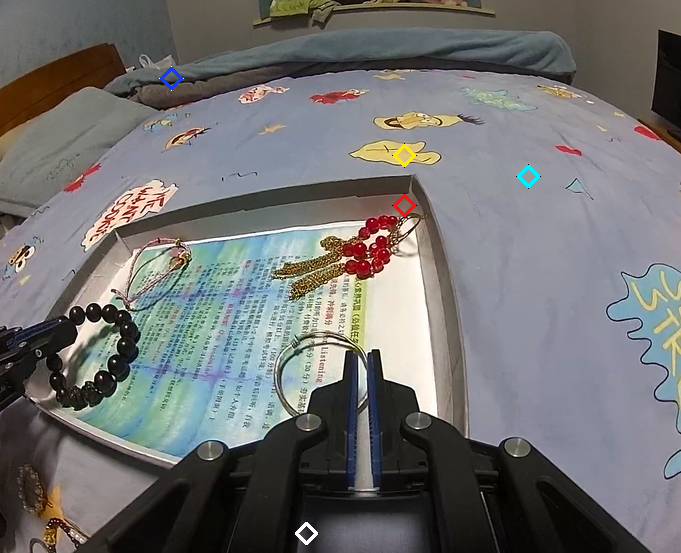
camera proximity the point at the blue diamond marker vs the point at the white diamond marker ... point at the white diamond marker
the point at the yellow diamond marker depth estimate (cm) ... 31.1
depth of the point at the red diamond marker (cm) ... 21.4
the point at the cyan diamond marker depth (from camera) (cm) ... 25.4
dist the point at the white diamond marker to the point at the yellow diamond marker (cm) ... 32.7
